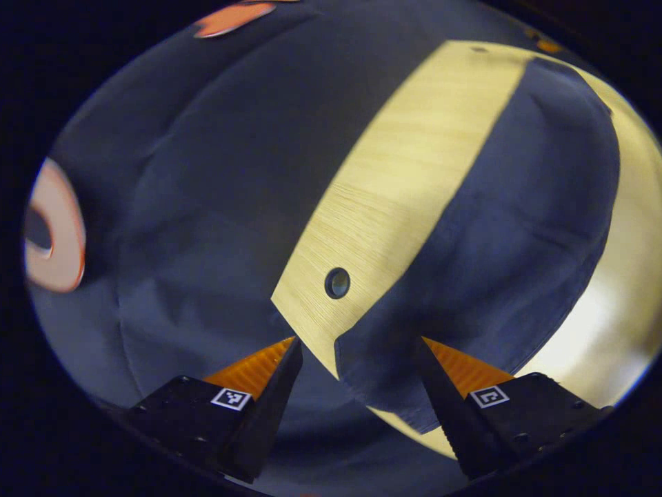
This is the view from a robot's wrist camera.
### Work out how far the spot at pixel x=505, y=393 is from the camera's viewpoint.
It's roughly 4.7 cm from the lens.

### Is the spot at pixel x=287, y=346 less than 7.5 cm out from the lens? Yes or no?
No.

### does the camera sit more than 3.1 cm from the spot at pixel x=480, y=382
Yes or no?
Yes.

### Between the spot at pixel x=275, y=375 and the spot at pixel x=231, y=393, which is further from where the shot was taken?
The spot at pixel x=275, y=375 is the farther one.

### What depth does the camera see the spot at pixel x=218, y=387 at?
That's 6.7 cm.

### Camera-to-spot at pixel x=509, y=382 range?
5.3 cm, roughly.

